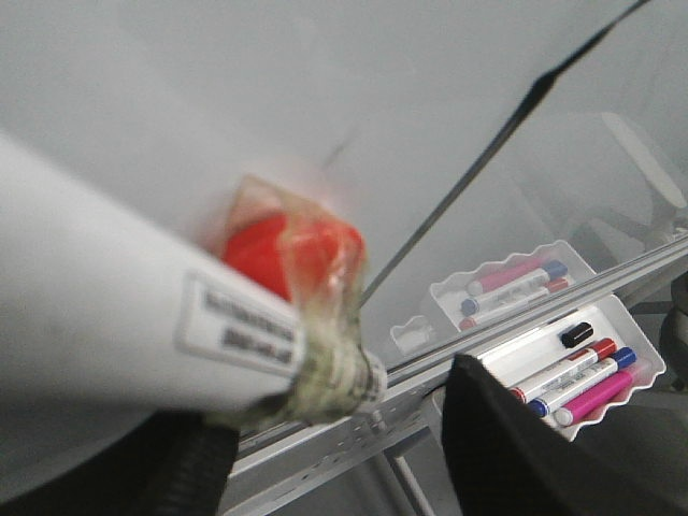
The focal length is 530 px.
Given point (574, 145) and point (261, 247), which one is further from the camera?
point (574, 145)

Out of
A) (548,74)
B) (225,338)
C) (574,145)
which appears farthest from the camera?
(574,145)

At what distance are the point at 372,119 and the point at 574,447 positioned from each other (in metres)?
0.056

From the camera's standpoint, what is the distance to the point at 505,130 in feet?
0.338

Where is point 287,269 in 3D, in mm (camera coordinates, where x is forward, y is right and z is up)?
(73, -8, -5)

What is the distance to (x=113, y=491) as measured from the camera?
6.4cm

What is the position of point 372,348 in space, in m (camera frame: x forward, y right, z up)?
(0.211, 0.011, -0.045)

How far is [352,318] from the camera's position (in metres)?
0.088

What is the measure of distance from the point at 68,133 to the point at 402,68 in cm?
4.0

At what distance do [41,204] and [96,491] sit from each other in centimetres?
4.4

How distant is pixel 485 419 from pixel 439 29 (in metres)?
0.061

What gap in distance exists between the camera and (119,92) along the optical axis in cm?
5.0

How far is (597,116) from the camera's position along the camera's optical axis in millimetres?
125

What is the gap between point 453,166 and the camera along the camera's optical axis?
103 millimetres

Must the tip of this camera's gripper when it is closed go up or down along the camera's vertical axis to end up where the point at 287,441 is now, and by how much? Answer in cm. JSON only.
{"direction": "down", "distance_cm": 5.2}

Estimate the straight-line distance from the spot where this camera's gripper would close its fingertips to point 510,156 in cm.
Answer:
6.3

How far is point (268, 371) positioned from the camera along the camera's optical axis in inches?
2.32

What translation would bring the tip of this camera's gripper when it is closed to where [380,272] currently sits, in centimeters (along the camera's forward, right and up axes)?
(2.1, 1.0, 2.4)

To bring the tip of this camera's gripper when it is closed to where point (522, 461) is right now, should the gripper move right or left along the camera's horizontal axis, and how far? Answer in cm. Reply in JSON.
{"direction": "right", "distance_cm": 2.5}

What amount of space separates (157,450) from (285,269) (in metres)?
0.031

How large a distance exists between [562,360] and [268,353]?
0.494 meters

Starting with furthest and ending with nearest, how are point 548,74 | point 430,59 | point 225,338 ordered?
point 548,74
point 430,59
point 225,338

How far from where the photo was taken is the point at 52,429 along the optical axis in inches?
4.26

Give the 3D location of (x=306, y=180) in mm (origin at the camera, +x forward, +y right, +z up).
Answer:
(79, -6, 8)

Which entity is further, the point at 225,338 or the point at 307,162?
the point at 307,162

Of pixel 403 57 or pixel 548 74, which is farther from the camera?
pixel 548 74

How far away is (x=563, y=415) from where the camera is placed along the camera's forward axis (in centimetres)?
45.6
